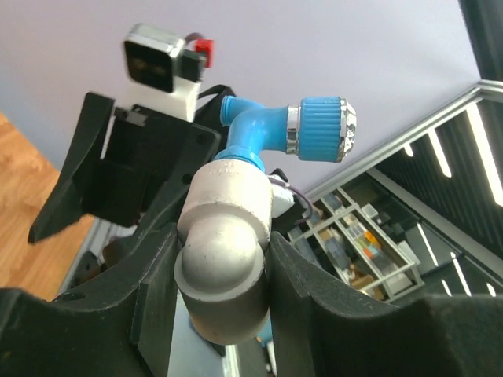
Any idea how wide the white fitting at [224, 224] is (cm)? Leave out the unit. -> 2.9
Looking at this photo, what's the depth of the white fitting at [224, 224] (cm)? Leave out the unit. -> 12.2
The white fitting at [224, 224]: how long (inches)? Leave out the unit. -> 2.9
